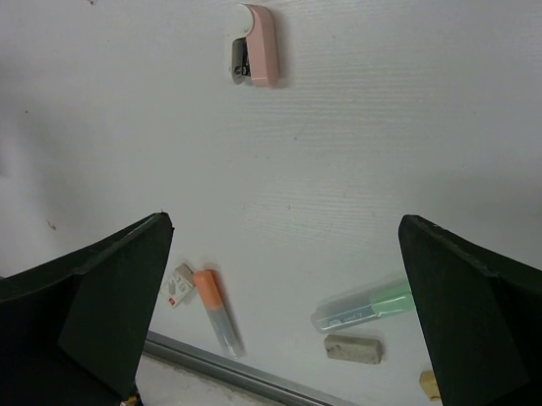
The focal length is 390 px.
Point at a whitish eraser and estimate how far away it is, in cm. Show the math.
Position in the image: (178, 287)
Edge pixels: (170, 277), (188, 294)
Apparent size = √((188 - 170)² + (294 - 277)²) = 25 px
Physical size ≈ 2.9 cm
Distance = focal length · physical size / apparent size = 390 · 2.9 / 25 = 45.2 cm
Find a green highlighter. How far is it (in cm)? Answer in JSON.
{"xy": [388, 300], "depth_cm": 33.4}
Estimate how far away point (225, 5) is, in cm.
33.0
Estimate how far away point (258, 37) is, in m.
0.30
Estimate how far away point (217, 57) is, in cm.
35.0
